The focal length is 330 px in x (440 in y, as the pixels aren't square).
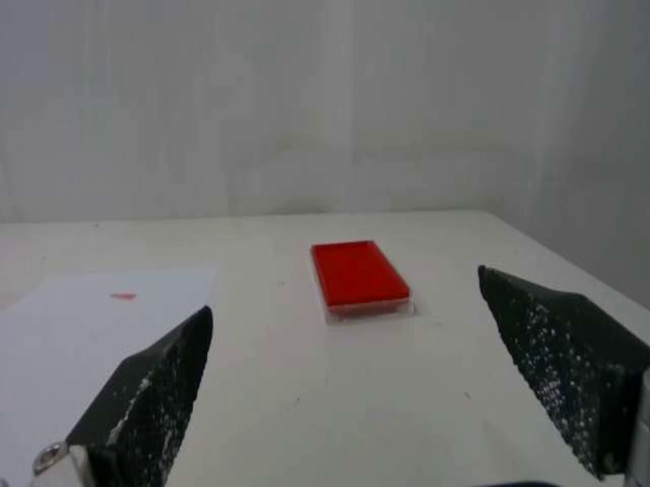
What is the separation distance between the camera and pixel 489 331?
0.310 meters

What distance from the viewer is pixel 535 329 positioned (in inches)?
3.65

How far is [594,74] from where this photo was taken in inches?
22.79

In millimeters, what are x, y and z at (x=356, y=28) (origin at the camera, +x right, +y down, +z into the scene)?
(51, -270, 549)

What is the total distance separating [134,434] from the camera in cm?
7.5

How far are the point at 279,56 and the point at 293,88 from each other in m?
0.044

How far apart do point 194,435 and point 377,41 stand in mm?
520

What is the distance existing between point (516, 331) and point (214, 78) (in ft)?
1.870

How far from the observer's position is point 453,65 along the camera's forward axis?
0.572m

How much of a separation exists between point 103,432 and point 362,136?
0.567 m

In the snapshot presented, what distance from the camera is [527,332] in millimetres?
97

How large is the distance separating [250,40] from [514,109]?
1.567 ft

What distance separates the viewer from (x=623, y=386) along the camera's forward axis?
0.227 feet

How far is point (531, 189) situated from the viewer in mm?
635

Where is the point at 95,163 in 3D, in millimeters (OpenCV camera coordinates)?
(-417, -109, 587)

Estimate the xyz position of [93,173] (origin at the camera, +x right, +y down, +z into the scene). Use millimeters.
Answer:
(-422, -96, 592)

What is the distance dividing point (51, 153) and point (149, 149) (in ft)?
0.571

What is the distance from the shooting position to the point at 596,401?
0.073 metres
